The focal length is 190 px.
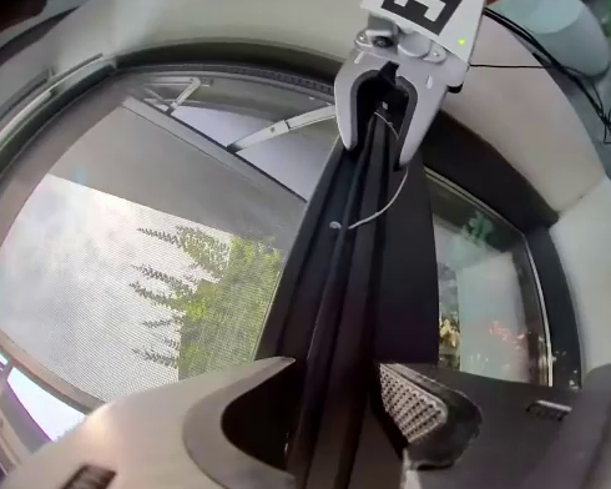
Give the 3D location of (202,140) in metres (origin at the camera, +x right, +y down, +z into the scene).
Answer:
(-0.291, -0.288, 0.479)

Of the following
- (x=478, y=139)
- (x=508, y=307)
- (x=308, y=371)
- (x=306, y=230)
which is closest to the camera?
(x=308, y=371)

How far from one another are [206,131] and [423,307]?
2.084 ft

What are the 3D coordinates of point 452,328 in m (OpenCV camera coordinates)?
(0.351, 0.203, 0.343)

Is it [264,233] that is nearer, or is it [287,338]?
[287,338]

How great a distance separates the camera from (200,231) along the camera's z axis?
0.452 metres

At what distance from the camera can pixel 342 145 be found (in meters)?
0.172

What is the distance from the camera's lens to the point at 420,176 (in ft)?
0.585

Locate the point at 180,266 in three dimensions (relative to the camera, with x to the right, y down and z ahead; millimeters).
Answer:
(-286, 44, 402)

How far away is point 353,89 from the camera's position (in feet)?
0.526

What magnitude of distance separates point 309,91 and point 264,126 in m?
0.163

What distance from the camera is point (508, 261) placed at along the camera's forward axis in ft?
1.524

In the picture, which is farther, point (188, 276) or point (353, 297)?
point (188, 276)

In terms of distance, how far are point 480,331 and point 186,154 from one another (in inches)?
39.39

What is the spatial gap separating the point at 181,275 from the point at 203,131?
39.1 cm

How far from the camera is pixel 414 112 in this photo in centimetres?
14.1

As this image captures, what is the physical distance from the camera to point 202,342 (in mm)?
369

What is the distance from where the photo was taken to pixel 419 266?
12.2cm

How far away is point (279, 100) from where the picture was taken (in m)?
0.366

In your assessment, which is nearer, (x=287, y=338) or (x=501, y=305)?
(x=287, y=338)

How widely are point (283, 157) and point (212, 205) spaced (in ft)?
0.735

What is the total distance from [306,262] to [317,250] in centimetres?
1.1

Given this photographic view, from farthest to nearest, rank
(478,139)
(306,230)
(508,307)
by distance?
(508,307) → (478,139) → (306,230)
